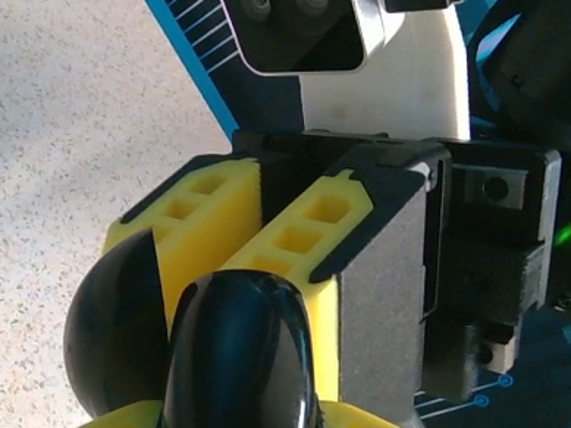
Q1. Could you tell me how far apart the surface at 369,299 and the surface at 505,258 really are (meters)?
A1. 0.044 meters

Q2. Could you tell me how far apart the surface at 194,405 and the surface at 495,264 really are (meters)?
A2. 0.099 meters

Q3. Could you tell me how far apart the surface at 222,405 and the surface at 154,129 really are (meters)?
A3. 0.479 meters

